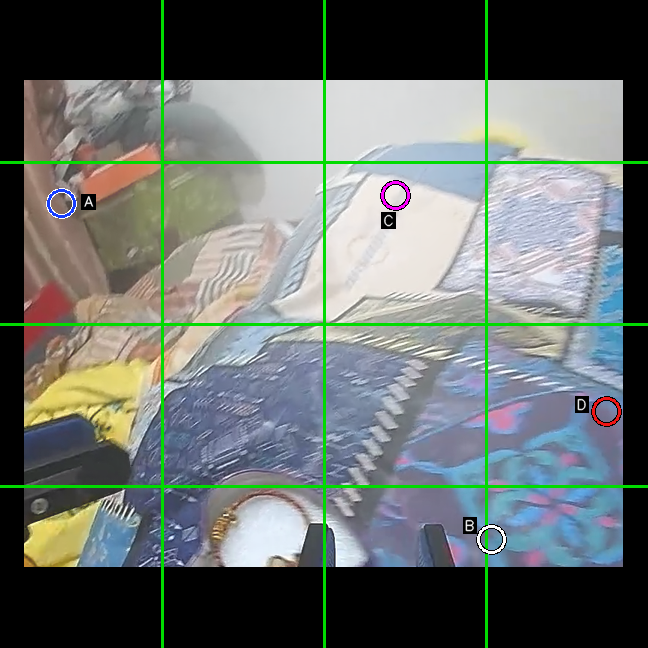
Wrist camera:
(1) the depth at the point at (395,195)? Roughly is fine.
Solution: About 64 cm
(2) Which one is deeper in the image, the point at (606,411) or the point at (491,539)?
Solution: The point at (606,411)
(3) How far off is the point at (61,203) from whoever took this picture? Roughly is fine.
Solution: About 162 cm
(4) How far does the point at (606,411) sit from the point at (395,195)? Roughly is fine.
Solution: About 46 cm
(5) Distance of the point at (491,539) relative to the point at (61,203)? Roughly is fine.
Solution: About 192 cm
